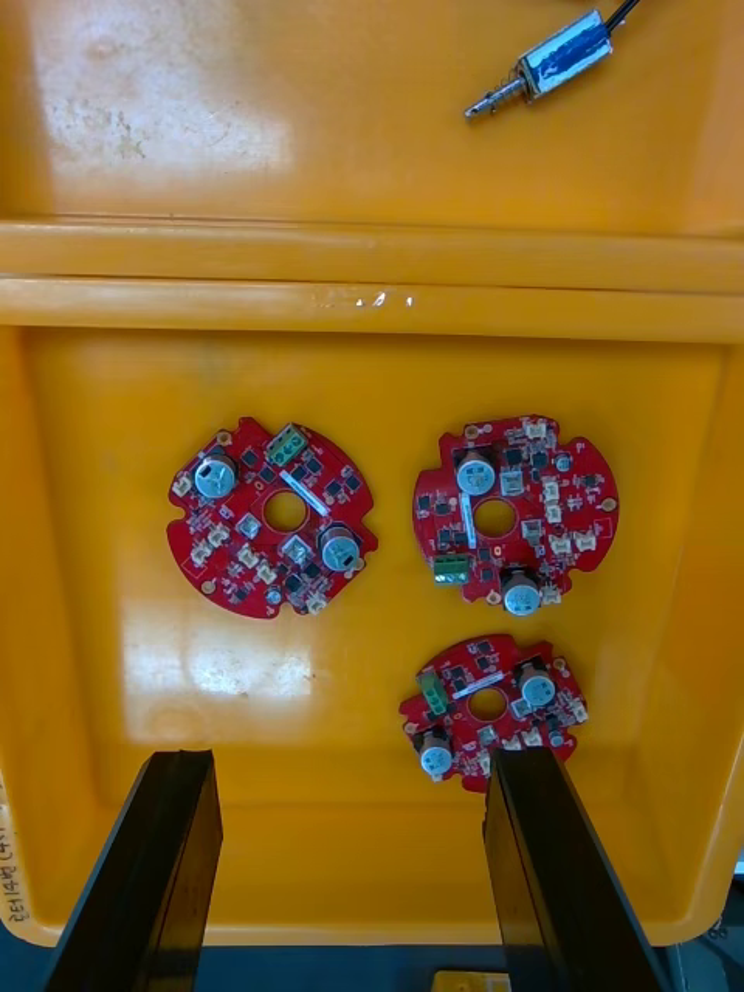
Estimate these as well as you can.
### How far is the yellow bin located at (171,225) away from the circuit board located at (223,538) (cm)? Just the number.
13.4

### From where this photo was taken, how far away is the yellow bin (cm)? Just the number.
18.4

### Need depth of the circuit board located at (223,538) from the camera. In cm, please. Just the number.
26.9

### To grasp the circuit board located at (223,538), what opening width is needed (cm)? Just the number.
9.1

